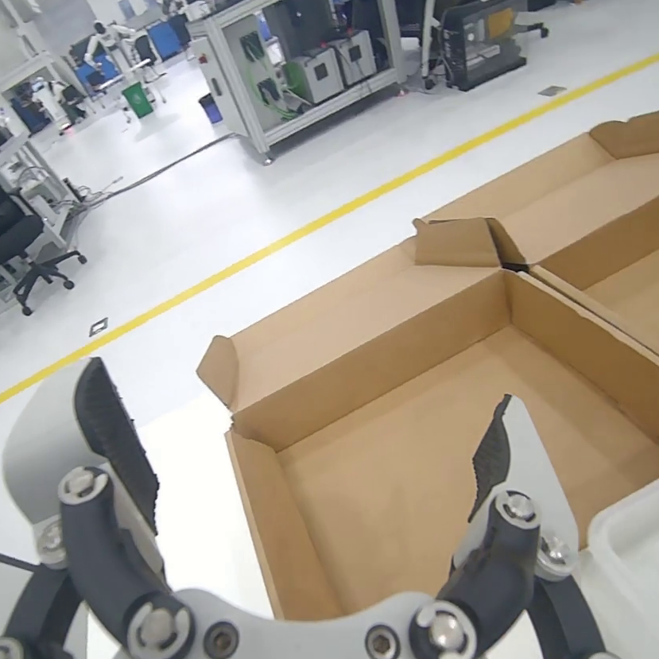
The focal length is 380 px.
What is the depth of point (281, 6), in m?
2.492
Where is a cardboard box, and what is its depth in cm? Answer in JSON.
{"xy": [362, 399], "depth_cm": 40.1}
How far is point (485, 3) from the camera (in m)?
2.222
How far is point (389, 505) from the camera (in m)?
0.329
